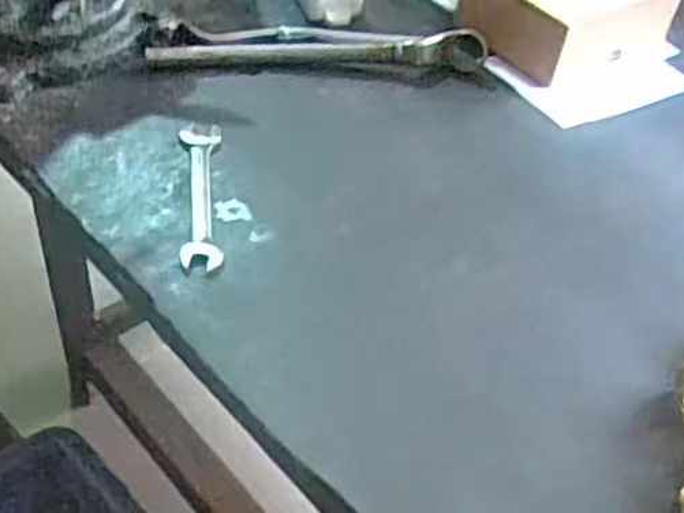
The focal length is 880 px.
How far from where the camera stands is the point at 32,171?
0.621 metres

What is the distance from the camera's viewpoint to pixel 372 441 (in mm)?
485

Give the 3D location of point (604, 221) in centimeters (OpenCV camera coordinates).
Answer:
(18.7, -2.5, 63.2)

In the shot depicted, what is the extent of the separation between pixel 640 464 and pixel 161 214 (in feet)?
1.109

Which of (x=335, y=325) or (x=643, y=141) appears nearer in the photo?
(x=335, y=325)

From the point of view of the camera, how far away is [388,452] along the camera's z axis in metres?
0.479

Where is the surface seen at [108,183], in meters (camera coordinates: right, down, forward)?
(-0.163, -0.051, 0.612)

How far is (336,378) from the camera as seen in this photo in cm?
51.4

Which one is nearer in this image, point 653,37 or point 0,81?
point 0,81

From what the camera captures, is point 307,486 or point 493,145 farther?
point 493,145

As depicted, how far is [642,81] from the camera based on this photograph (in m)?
0.778

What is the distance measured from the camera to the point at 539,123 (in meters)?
0.705

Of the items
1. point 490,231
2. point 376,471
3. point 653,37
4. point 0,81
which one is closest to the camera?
point 376,471

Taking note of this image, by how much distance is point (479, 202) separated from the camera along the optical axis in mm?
619

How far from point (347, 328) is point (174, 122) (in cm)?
23.7

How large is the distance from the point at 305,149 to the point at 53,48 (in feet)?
0.704

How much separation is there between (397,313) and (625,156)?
0.883ft

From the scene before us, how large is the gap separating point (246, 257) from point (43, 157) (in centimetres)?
17.4

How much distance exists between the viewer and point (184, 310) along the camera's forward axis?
0.542 m

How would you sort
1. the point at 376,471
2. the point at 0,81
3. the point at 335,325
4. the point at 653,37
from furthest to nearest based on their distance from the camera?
the point at 653,37, the point at 0,81, the point at 335,325, the point at 376,471

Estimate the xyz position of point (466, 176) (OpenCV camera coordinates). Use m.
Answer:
(0.089, -0.057, 0.636)

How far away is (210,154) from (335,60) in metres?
0.157

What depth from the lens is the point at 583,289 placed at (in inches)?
22.55
